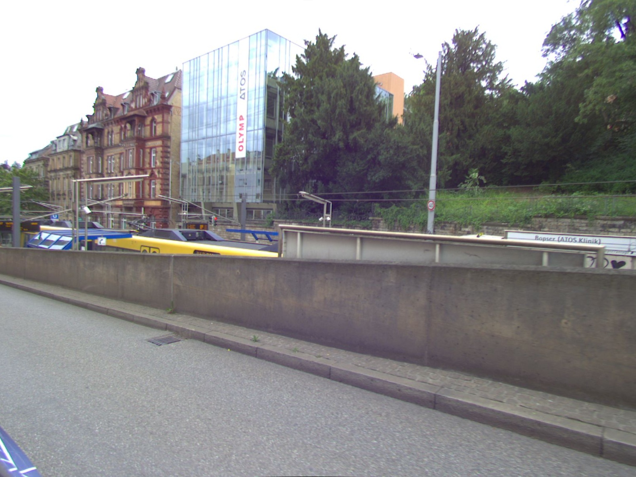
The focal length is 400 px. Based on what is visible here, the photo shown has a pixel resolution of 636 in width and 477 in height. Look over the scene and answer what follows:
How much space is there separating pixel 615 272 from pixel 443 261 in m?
1.39

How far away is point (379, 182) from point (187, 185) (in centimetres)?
2332

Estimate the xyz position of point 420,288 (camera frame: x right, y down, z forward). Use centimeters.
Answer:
(106, 50, 411)

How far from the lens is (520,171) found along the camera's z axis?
2865 cm

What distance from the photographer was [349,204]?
29.6 metres

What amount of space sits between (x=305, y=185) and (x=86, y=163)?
39.9m

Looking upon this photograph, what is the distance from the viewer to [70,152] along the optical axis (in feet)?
211

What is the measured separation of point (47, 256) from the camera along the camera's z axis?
11950mm

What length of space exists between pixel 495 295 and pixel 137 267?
22.6 feet

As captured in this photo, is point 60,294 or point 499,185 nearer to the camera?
point 60,294

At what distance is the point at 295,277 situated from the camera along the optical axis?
525 centimetres

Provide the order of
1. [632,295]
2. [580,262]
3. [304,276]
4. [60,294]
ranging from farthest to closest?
[60,294]
[304,276]
[580,262]
[632,295]

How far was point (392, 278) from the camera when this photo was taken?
434cm

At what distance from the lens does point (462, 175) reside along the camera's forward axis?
104ft

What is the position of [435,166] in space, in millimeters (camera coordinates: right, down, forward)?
(7145, -4231, 24166)

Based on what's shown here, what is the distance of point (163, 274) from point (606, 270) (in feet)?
22.1

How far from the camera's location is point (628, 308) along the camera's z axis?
10.0 feet

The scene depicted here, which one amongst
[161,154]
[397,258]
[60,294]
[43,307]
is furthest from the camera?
[161,154]

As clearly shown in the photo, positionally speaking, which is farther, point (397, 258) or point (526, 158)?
point (526, 158)

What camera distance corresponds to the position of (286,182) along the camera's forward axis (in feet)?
107

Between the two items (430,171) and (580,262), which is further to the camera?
(430,171)

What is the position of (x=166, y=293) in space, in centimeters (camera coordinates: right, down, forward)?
(-280, 98, 728)

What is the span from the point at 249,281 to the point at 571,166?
26529mm
